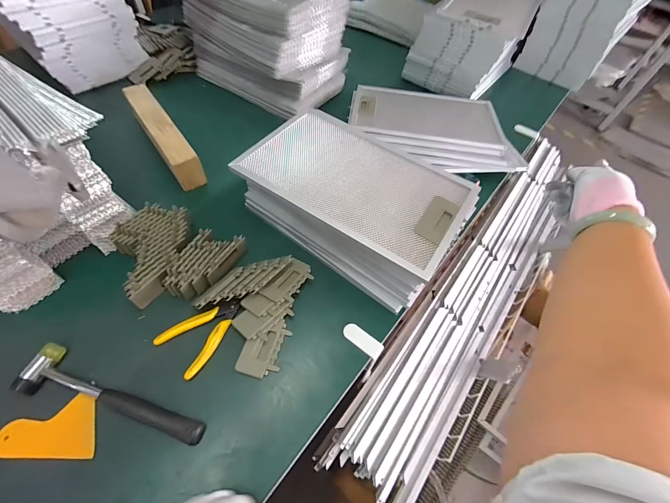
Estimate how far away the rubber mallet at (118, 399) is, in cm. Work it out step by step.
Edge pixels: (22, 370), (205, 426)
Real size: about 23.7 cm
Size in the image = sqrt((205 - 22)^2 + (426 - 370)^2) = 191 px
Focal length: about 300 px
Distance from the camera = focal length * real size / size in the image = 300 * 23.7 / 191 = 37.2 cm
